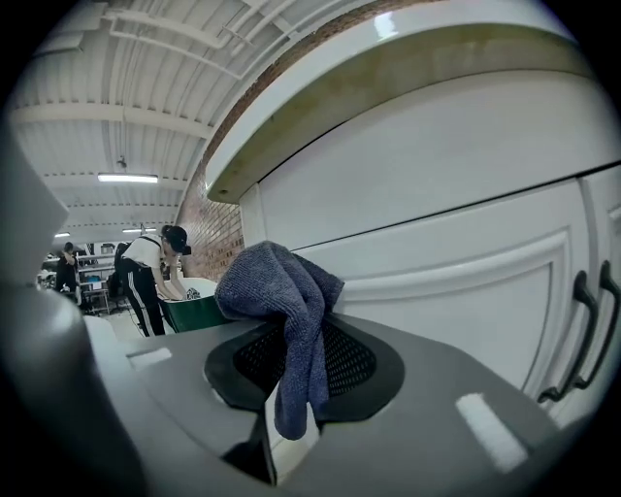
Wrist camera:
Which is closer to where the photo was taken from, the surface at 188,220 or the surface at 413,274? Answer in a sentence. Of the surface at 188,220 and the surface at 413,274, the camera is closer to the surface at 413,274.
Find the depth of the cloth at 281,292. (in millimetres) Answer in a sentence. The cloth at 281,292 has a depth from the camera of 85 millimeters.
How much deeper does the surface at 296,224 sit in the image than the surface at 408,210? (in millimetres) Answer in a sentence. The difference in camera distance, the surface at 296,224 minus the surface at 408,210, is 49 millimeters.
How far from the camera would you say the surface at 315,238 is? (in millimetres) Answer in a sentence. The distance between the camera and the surface at 315,238 comes out to 116 millimeters.
